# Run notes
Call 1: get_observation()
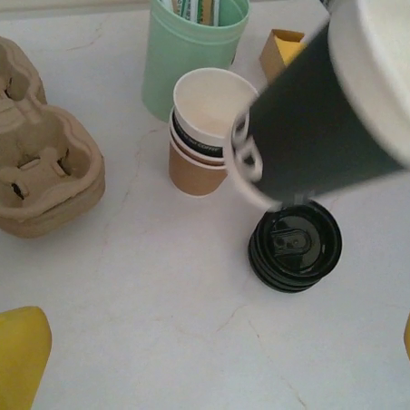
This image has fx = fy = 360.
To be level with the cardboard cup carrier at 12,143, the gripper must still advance 24.4 centimeters.
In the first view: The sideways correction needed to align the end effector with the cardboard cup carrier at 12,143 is 19.6 centimeters left.
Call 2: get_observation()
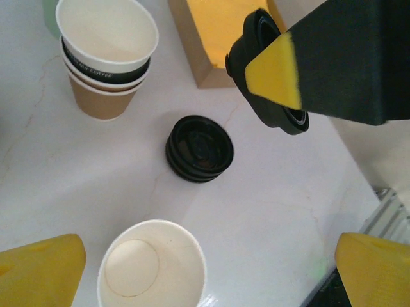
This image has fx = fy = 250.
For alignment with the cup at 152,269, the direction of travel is left.
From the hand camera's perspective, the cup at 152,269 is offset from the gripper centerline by 18.3 centimeters down.
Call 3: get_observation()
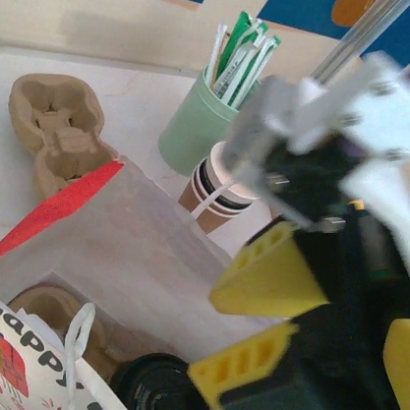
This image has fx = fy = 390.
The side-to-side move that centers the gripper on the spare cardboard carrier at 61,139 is 15.0 centimeters left.
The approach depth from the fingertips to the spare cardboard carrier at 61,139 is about 37.0 centimeters.
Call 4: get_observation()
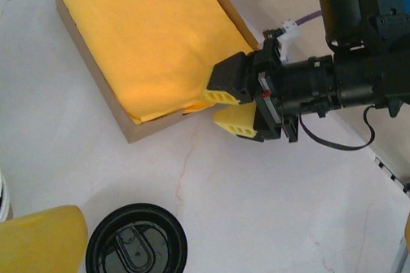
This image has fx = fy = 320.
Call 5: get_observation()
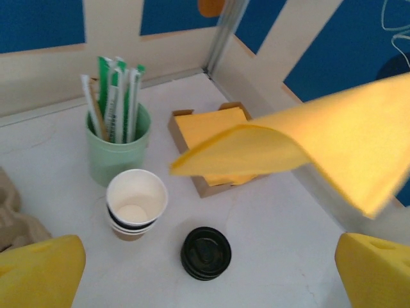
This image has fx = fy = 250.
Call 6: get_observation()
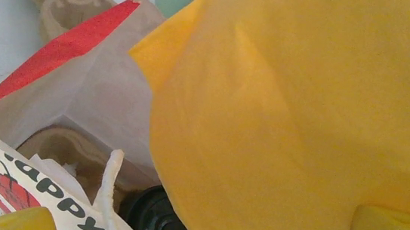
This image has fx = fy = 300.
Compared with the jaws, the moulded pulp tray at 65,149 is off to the left.
